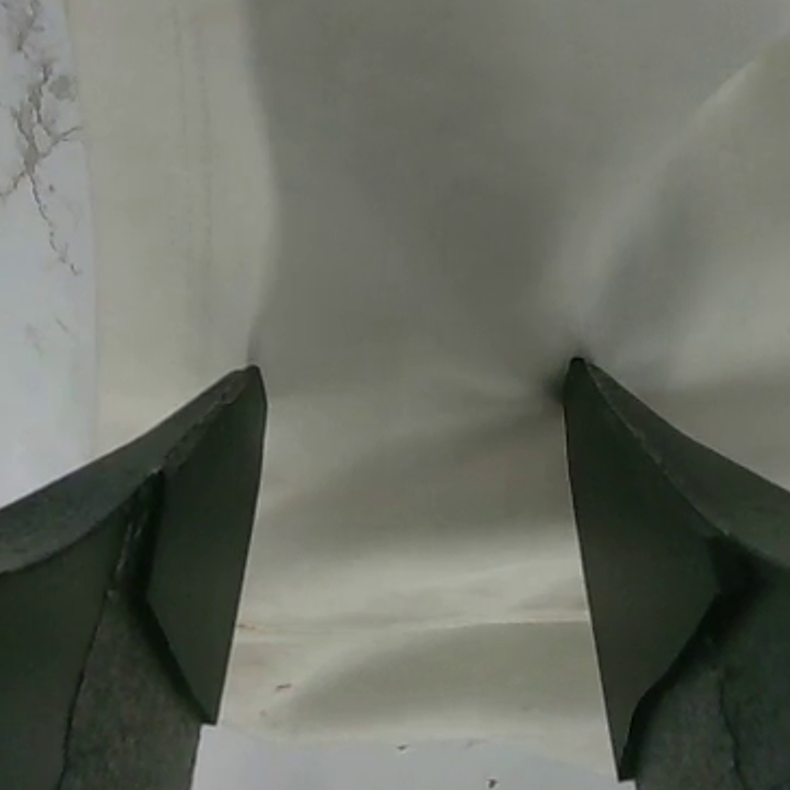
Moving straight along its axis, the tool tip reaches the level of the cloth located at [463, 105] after 0.023 meters.
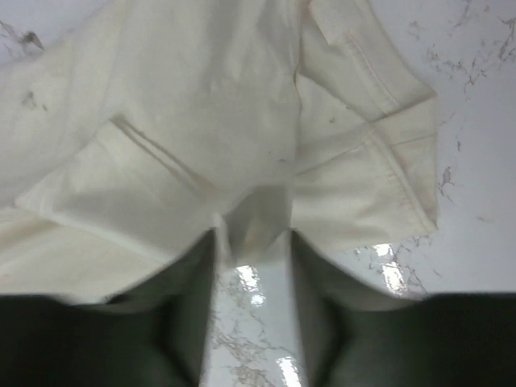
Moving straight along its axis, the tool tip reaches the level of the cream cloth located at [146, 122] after 0.112 meters.
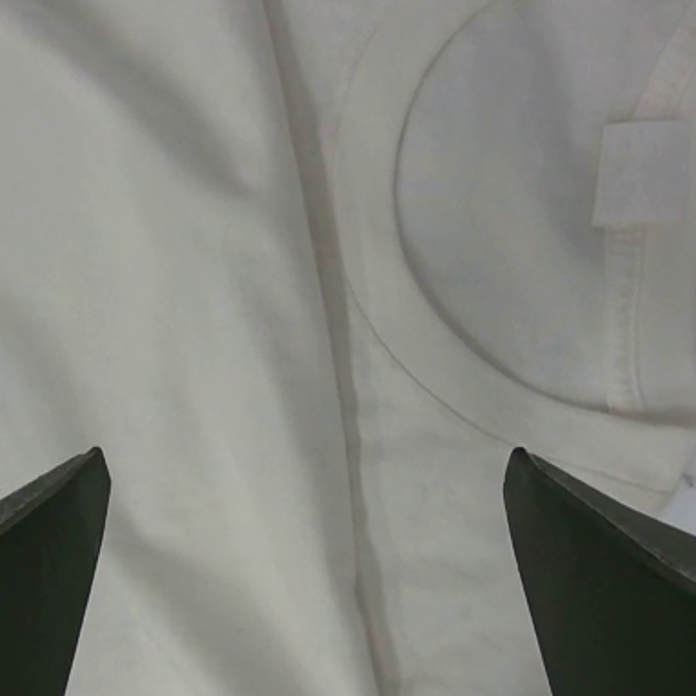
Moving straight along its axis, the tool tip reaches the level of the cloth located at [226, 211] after 0.129 meters.
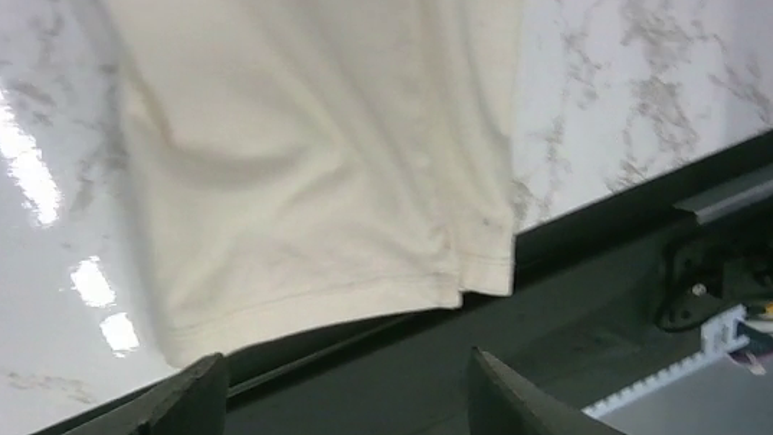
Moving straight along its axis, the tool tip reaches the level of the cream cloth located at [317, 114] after 0.146 meters.
